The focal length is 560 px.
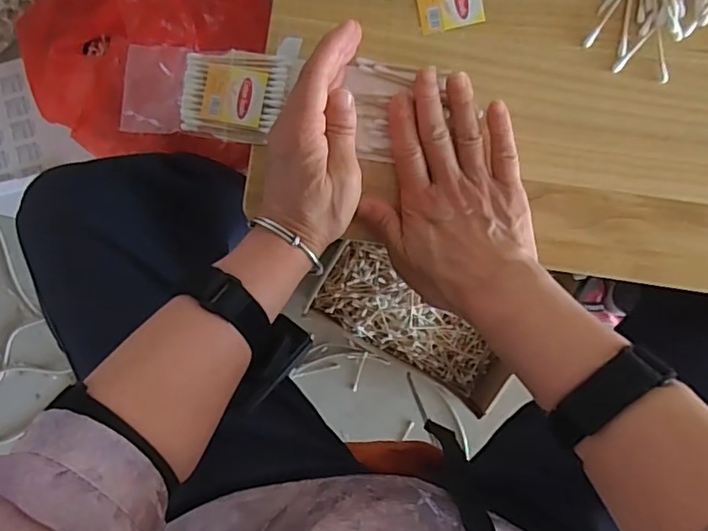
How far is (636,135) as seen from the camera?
412mm

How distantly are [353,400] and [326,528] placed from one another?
0.601 meters

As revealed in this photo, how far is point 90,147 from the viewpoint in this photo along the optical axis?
0.771 m

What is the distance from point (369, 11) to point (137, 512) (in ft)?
1.160

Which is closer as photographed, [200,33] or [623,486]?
[623,486]

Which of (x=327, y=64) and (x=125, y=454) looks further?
(x=327, y=64)

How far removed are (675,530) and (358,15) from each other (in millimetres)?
358

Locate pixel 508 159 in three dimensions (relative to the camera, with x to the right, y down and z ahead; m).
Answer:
(0.102, -0.072, 0.392)

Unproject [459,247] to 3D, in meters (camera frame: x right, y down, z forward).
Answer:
(0.067, -0.012, 0.374)

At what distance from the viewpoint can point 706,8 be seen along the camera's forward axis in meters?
0.400

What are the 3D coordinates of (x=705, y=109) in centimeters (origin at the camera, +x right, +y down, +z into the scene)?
(23.4, -10.5, 40.9)

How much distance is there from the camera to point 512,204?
0.386 m

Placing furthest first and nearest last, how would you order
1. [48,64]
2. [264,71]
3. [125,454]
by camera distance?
1. [48,64]
2. [264,71]
3. [125,454]

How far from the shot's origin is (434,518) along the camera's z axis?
34.8 cm

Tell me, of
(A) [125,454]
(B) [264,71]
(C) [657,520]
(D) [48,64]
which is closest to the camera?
(A) [125,454]

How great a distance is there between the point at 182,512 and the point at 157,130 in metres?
0.284

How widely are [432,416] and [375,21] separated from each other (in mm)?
678

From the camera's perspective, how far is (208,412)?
306 mm

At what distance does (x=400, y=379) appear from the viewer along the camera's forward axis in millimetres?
911

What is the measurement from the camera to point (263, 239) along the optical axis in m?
0.360

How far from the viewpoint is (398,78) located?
15.99 inches

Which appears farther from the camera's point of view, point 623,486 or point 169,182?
point 169,182

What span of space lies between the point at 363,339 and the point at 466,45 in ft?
1.804
